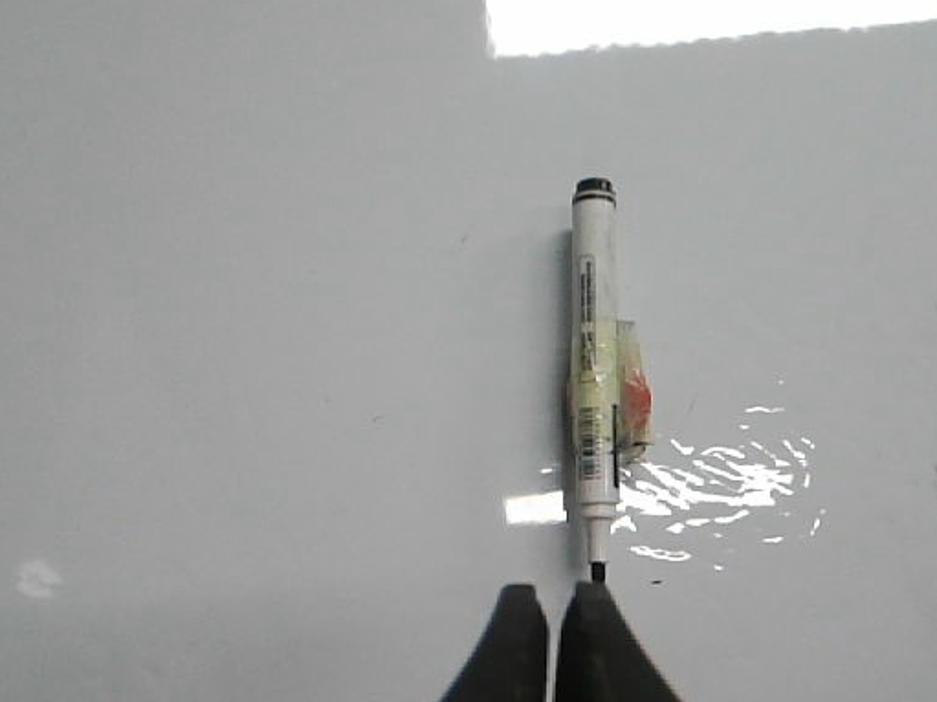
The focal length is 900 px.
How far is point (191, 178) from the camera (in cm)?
32.1
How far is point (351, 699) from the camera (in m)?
0.296
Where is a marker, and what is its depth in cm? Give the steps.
Location: (595, 365)
Edge pixels: (571, 379), (620, 379)
Apparent size = 620 - 571 = 49 px
True size ~ 1.7 cm
Depth = focal length * true size / apparent size = 900 * 1.7 / 49 = 31.2 cm
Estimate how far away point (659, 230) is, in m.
0.335
